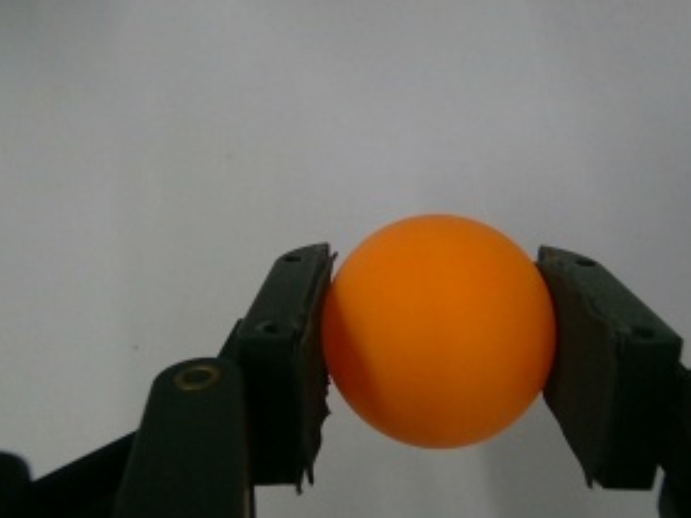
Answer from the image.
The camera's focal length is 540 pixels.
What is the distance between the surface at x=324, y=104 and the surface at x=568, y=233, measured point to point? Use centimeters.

9.5 cm

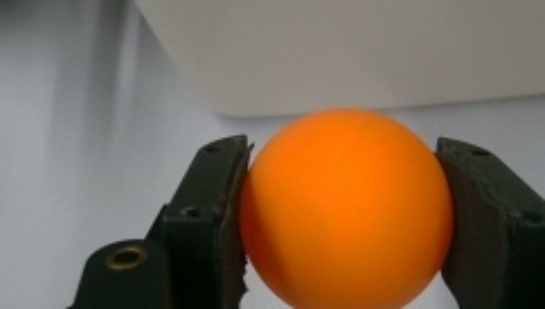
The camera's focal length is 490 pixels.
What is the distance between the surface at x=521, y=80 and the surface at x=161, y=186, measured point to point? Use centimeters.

21.2 cm

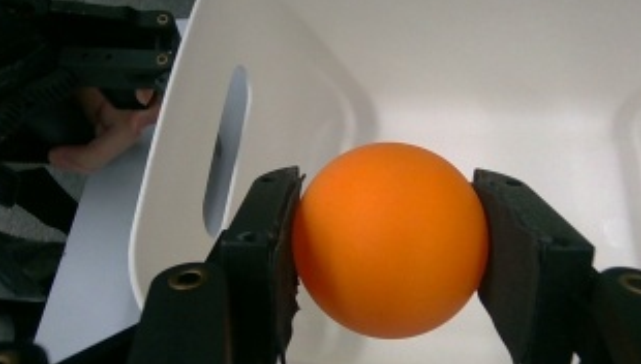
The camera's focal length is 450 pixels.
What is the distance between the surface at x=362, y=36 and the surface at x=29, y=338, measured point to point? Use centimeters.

42.8 cm

